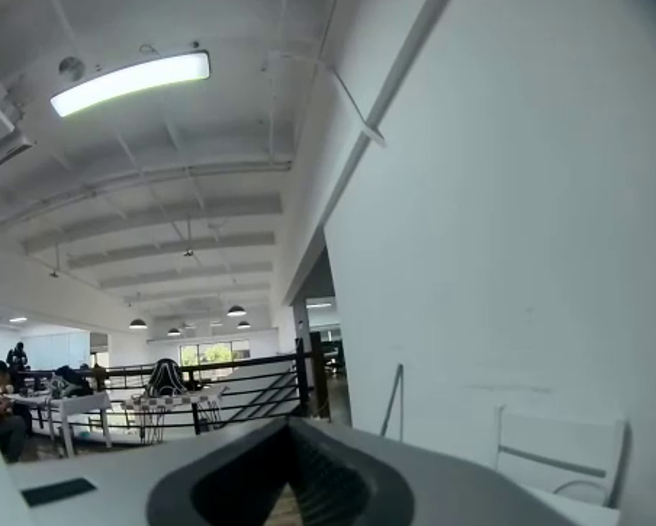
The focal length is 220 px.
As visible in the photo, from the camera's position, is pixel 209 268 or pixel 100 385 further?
pixel 209 268

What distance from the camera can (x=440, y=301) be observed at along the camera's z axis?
2.484 feet

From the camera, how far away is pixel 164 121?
1.75m

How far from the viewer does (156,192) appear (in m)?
2.69

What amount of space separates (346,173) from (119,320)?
226.88 inches

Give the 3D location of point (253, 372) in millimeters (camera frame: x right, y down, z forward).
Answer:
(-974, 1440, 2539)

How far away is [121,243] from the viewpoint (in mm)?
3265

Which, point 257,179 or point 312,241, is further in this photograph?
point 257,179

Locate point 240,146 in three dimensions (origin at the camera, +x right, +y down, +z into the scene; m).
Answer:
(-0.959, -1.395, 2.358)

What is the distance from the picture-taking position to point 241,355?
4031 millimetres

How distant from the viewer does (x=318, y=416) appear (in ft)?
7.44

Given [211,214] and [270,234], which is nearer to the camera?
[211,214]

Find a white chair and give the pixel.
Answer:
(559, 459)

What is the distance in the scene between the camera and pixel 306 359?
296.5 cm

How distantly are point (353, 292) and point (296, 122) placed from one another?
6.703 feet

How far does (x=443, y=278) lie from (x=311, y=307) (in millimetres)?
3824

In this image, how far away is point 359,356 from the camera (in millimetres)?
1340

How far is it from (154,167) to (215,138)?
30.63 inches
